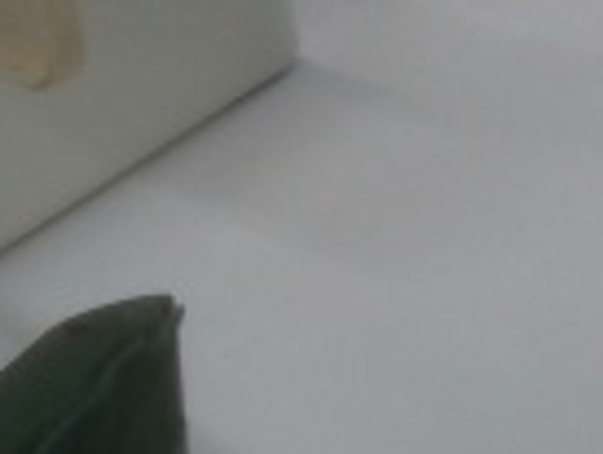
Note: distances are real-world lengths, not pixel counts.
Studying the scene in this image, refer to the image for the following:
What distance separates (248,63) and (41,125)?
0.323ft

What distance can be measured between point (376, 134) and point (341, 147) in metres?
0.016

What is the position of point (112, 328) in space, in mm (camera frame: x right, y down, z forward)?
(-17, 10, 92)

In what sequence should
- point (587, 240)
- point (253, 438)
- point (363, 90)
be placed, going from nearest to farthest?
point (253, 438)
point (587, 240)
point (363, 90)

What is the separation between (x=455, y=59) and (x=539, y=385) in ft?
0.666

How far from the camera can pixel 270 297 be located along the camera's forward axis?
0.339 metres

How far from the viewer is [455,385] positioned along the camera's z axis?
0.284 metres

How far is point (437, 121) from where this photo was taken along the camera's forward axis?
1.307 feet

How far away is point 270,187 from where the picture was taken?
1.291 ft

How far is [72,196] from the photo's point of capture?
16.31 inches

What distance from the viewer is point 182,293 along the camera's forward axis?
0.354m

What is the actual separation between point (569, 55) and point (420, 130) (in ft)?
0.256

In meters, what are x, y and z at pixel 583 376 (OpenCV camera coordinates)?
(0.083, 0.044, 0.271)

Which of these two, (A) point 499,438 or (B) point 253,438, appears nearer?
(A) point 499,438

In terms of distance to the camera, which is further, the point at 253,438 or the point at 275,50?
the point at 275,50

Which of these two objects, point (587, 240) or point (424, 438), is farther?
point (587, 240)

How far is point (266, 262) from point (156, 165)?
0.318 ft

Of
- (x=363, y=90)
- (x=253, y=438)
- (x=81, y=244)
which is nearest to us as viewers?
(x=253, y=438)

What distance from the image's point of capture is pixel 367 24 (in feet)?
1.583

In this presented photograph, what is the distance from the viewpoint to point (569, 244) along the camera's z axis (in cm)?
31.8

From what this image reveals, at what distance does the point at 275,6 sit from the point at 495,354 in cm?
21.8

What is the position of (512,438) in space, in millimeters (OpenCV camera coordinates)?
(60, 60, 262)

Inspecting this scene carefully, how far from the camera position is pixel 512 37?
437 mm
